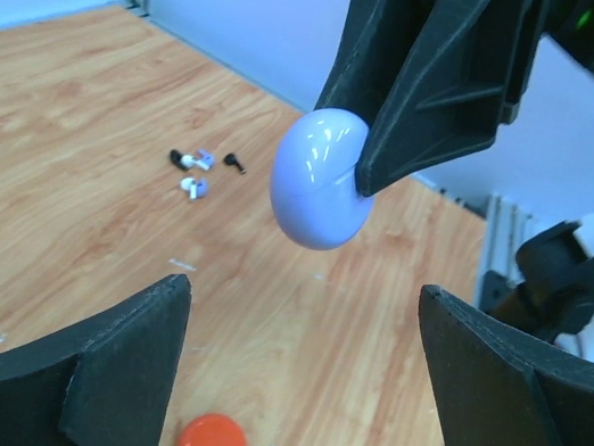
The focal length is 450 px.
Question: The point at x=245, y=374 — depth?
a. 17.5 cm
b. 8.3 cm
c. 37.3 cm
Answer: c.

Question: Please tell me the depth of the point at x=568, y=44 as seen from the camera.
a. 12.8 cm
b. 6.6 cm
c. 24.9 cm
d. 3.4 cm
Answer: c.

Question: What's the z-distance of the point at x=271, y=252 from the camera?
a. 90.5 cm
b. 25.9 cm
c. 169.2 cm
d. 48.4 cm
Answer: d.

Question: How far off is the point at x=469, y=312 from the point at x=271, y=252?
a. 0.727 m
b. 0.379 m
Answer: b.

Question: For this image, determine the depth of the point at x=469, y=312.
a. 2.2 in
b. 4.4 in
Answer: b.

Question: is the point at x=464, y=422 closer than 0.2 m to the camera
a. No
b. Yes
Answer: b.

